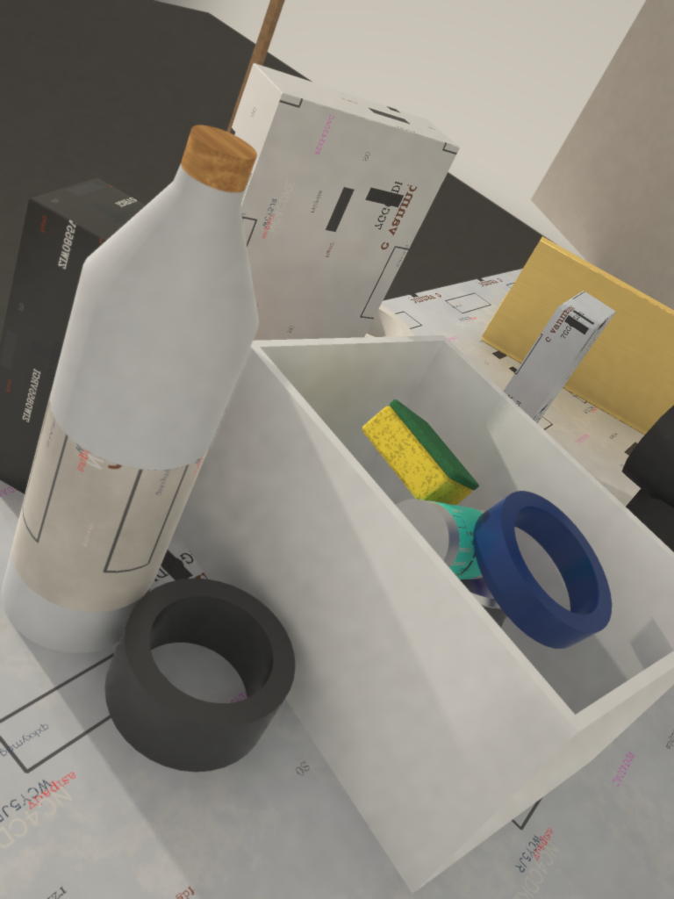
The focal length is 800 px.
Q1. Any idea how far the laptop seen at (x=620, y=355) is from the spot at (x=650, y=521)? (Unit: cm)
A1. 40.7 centimetres

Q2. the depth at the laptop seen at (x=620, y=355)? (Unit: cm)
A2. 101.4 centimetres

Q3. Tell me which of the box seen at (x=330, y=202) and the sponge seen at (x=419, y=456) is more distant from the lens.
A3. the box

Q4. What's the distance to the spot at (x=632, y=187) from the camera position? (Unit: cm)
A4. 476.6 centimetres

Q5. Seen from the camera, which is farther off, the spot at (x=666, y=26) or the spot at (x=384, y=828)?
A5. the spot at (x=666, y=26)

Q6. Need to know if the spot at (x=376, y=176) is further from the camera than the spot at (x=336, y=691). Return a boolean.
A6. true

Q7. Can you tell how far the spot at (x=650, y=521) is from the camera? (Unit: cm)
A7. 66.2 centimetres

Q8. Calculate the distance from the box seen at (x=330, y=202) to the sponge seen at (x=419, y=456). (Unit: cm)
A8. 27.3 centimetres

